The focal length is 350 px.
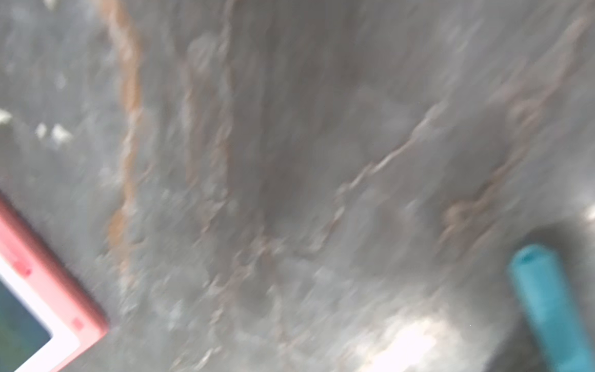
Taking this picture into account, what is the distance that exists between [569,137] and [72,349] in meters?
0.185

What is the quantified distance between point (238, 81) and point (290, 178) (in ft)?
0.081

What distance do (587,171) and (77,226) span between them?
15.1cm

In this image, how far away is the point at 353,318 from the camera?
9.6 centimetres

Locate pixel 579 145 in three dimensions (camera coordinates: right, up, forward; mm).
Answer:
(56, 8, 61)

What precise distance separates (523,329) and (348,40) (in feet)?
0.252

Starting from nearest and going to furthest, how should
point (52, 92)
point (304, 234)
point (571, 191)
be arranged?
1. point (571, 191)
2. point (304, 234)
3. point (52, 92)

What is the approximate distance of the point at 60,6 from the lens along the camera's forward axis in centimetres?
10.7

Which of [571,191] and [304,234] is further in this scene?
[304,234]

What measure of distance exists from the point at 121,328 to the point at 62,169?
0.058 meters

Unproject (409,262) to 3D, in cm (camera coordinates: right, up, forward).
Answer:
(2.9, -1.8, 8.4)

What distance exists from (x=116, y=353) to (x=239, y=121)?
0.113 m

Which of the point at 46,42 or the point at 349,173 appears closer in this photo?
the point at 349,173

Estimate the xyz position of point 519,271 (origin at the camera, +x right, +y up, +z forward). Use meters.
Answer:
(0.050, -0.018, 0.069)

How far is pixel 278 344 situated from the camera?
0.111 metres

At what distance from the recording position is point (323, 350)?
4.09 inches

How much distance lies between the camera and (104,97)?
110 millimetres

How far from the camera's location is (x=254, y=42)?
0.086m

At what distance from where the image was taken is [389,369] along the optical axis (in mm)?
96

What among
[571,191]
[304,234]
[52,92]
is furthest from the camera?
[52,92]

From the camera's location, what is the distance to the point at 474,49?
6.6cm

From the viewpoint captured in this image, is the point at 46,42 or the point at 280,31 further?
the point at 46,42

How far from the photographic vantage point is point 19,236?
0.142 meters
